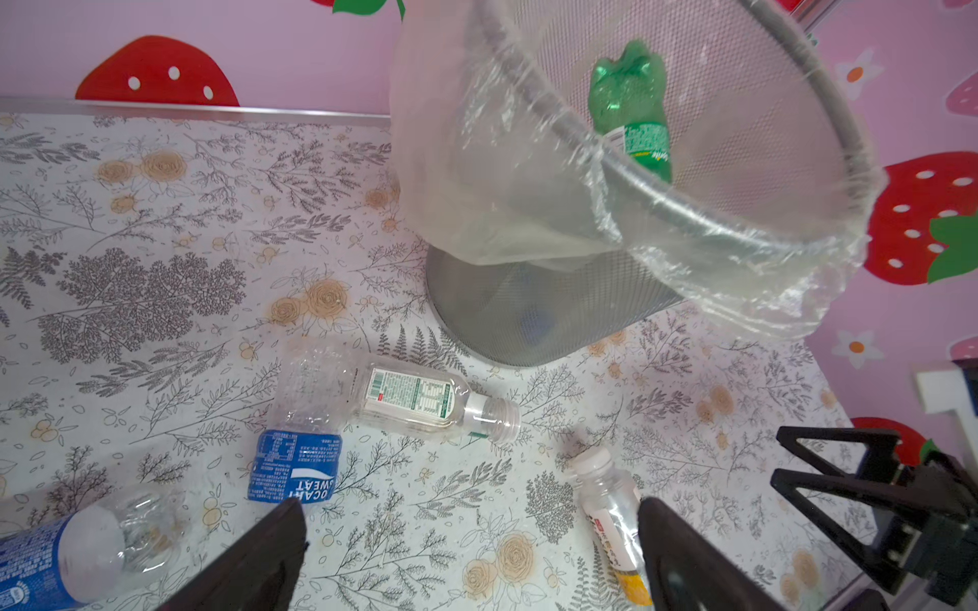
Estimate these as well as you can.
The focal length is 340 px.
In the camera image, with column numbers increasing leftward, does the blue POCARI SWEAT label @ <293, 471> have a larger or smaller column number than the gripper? Larger.
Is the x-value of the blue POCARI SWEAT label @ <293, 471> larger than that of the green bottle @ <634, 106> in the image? No.
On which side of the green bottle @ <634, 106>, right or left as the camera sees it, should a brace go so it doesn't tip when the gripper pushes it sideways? Right.
